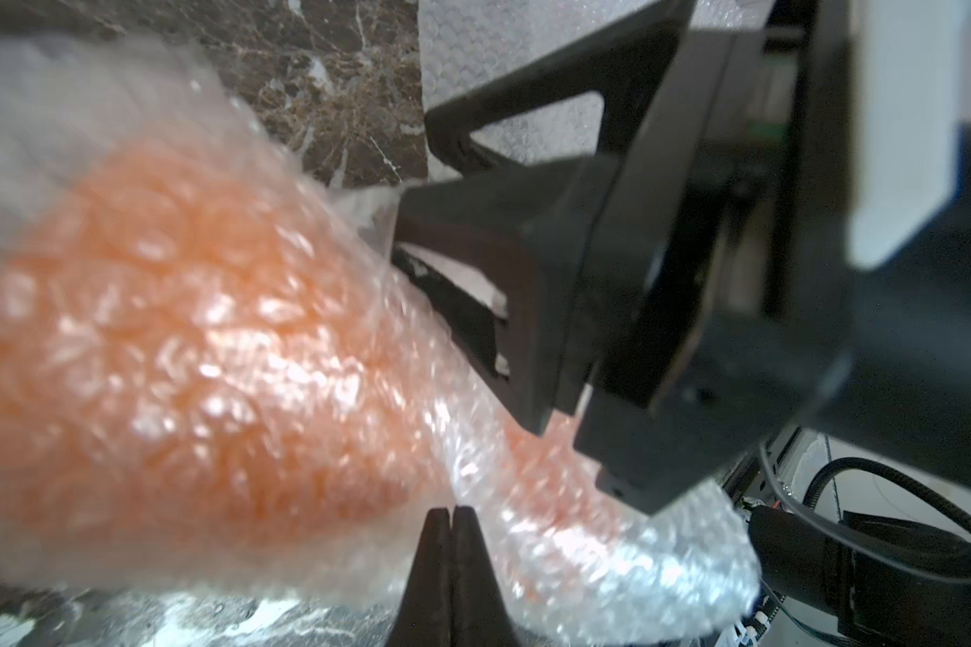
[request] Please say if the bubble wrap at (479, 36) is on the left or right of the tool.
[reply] Right
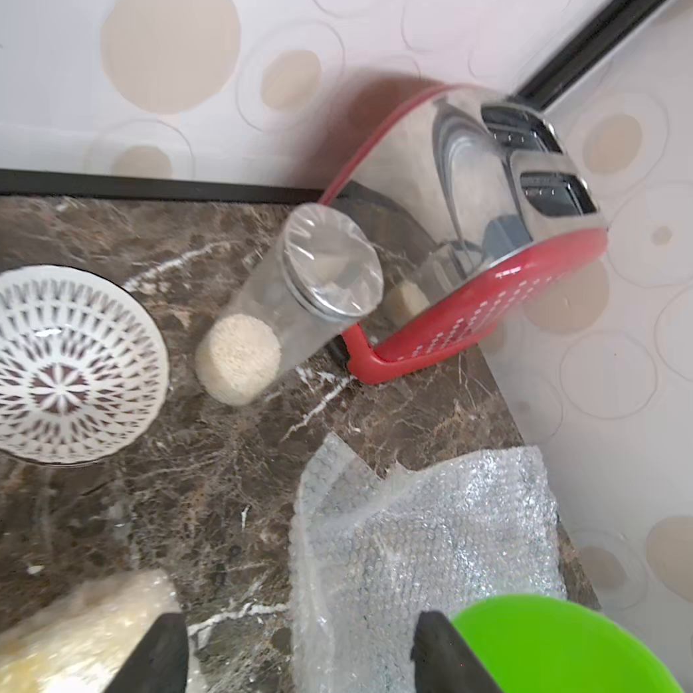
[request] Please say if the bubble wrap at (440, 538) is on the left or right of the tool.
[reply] Right
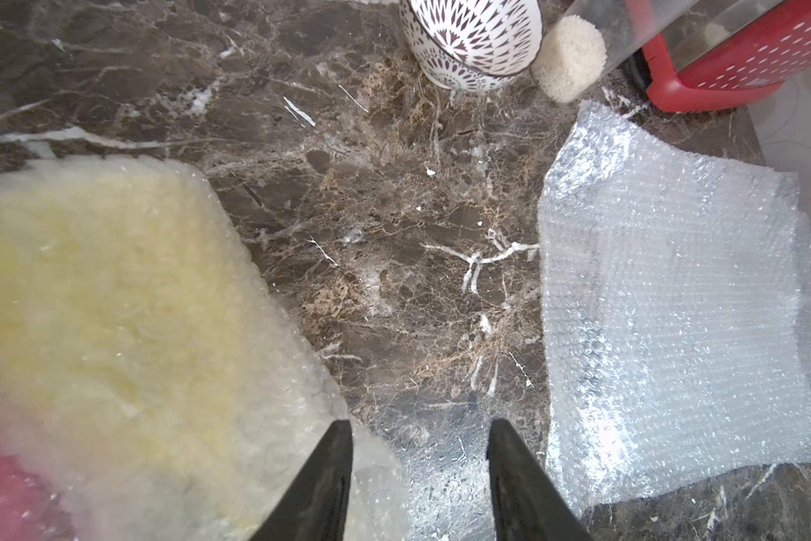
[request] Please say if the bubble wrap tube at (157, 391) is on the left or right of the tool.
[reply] Left
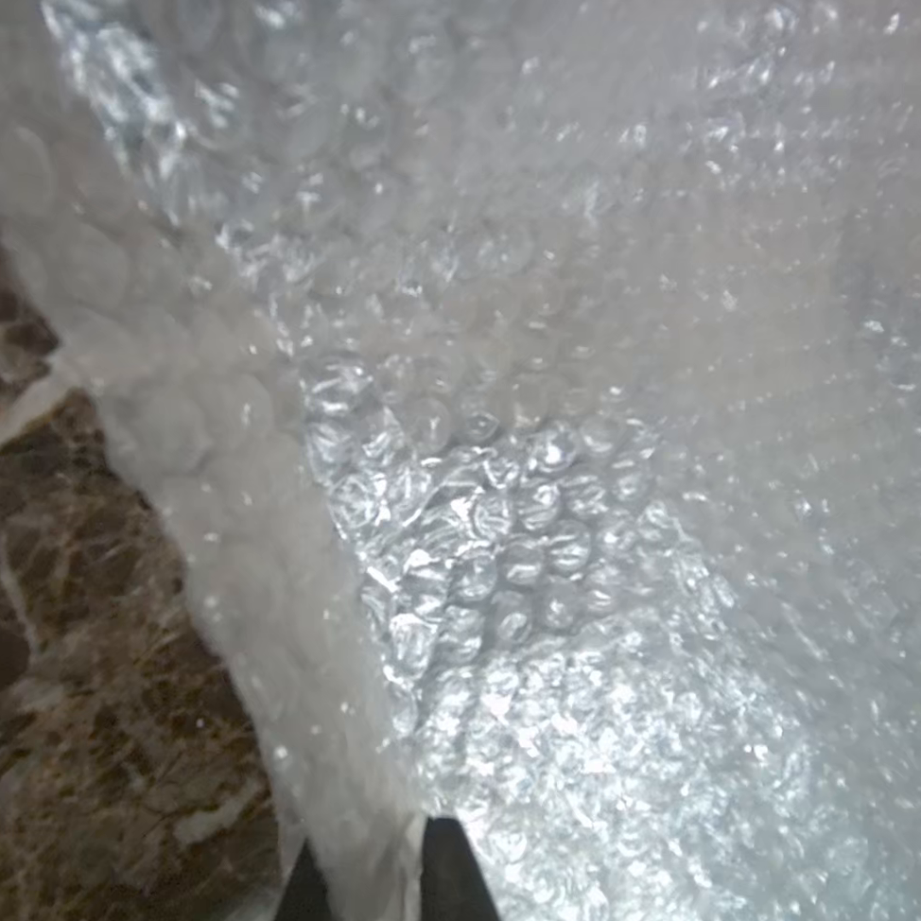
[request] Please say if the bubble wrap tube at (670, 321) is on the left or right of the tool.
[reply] Right
